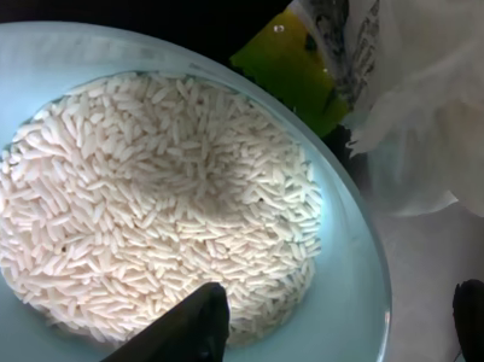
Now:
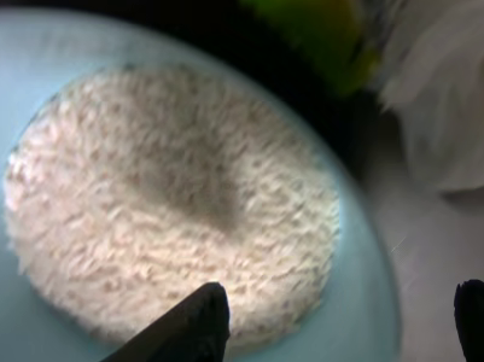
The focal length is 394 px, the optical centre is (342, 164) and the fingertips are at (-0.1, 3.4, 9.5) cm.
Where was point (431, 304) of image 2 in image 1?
[406, 308]
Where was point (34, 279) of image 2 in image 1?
[8, 274]
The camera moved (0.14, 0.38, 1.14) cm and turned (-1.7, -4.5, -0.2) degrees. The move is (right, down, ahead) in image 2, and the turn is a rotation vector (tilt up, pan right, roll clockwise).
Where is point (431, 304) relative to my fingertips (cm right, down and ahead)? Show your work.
Same point in image 1: (406, 308)
Lens distortion: small
Corrected for the turn = (406, 308) rotated by (1.7, 4.5, 0.2) degrees = (437, 297)
Disparity in y = 297 - 304 = -7 px, too small to triangulate
Estimated depth ≈ 13.2 cm
Right of the camera = (x - centre x) × depth / focal length = (431 - 342) × 13.2 / 394 = 3.0 cm
Down from the camera = (y - centre y) × depth / focal length = (304 - 164) × 13.2 / 394 = 4.7 cm
From the fingertips = (right, down, depth) - fingertips = (3.0, 4.7, 13.2) - (-0.1, 3.4, 9.5) = (3.1, 1.3, 3.7) cm
Between the fingers? no
